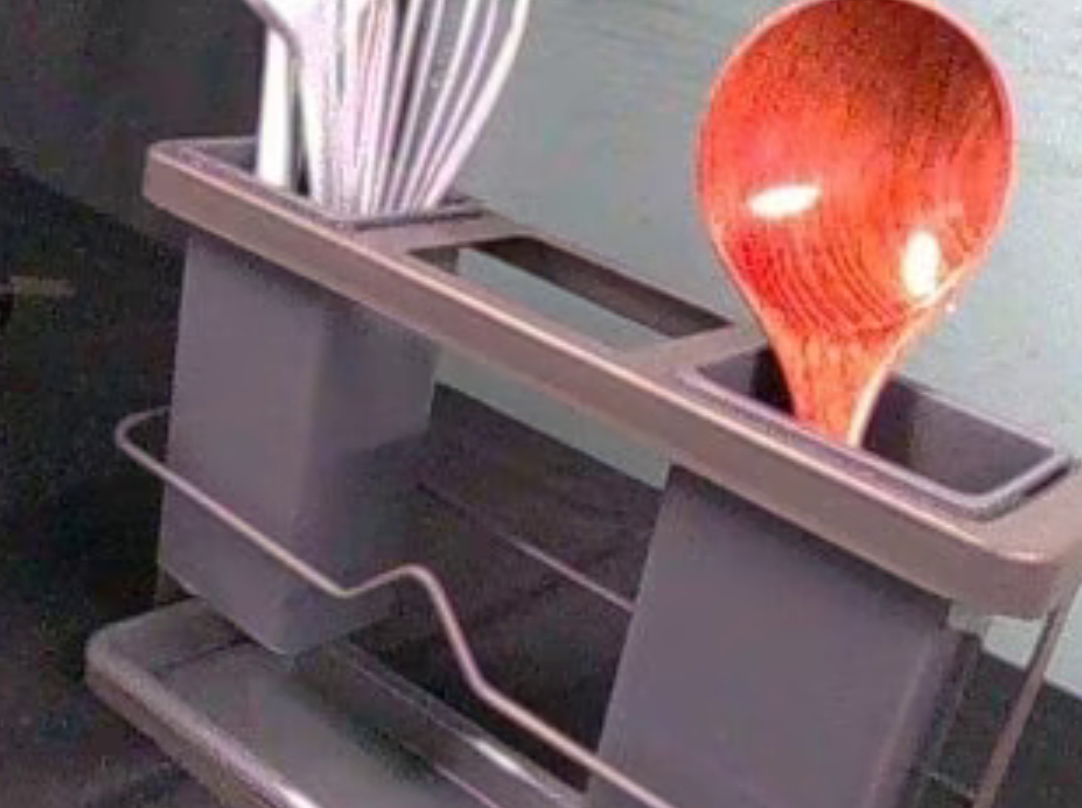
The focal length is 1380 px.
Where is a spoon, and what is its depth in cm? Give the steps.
Pixel: (856, 145)
Edges: (753, 309), (949, 18)
Apparent span = sqrt((949 - 753)^2 + (309 - 18)^2) = 351 px
Real span: about 6.7 cm
Depth = focal length * real span / apparent span = 1380 * 6.7 / 351 = 26.3 cm
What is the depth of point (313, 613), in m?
0.361
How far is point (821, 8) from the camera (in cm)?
26.8
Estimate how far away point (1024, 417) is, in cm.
78.9
